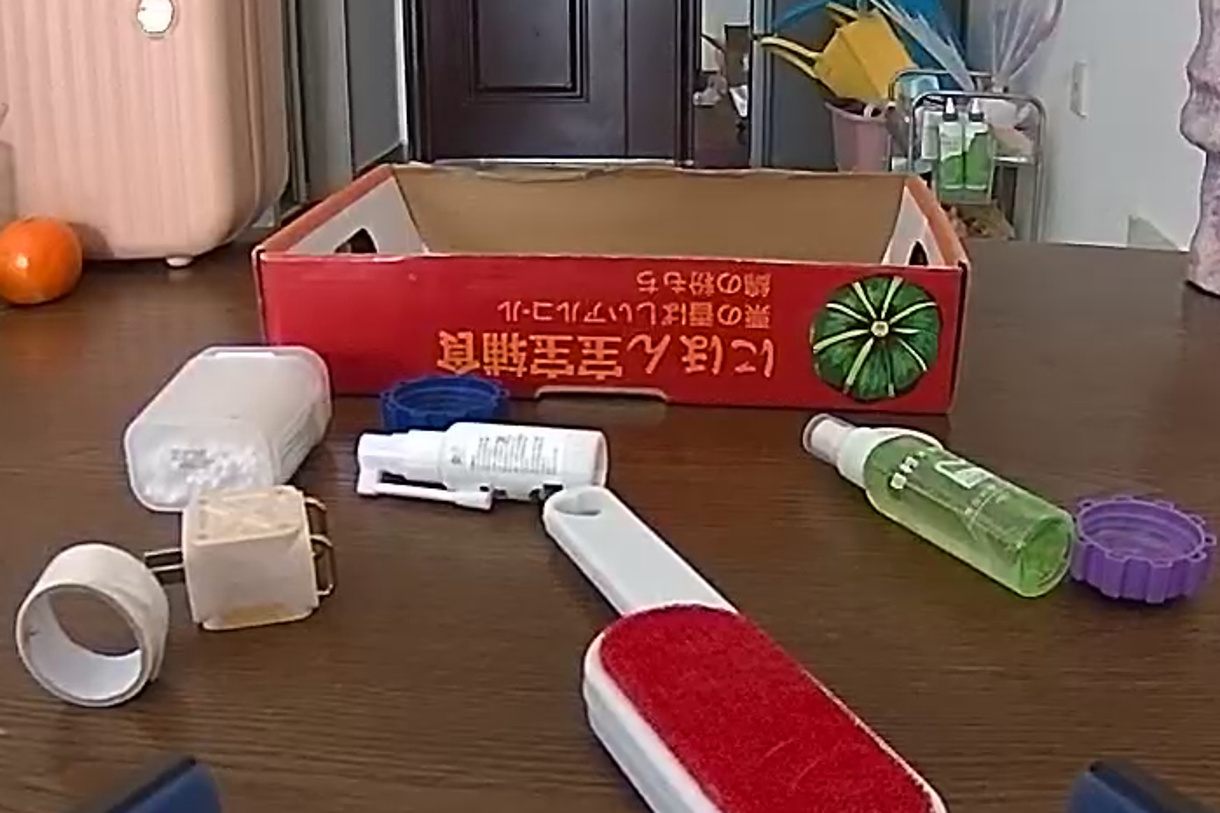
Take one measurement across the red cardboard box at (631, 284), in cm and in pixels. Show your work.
Actual size ≈ 32.8 cm
Opposite edges: (256, 271), (963, 297)
Size in the image = √((963 − 256)² + (297 − 271)²) = 707 px
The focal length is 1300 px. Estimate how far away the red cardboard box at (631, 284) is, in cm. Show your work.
Depth = focal length × actual size ÷ size in the image = 1300 × 32.8 ÷ 707 = 60.3 cm
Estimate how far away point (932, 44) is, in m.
2.585
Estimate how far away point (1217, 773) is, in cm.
34.2
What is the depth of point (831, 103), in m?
3.082
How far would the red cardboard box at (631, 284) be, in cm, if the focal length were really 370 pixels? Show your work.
Depth = focal length × actual size ÷ size in the image = 370 × 32.8 ÷ 707 = 17.2 cm
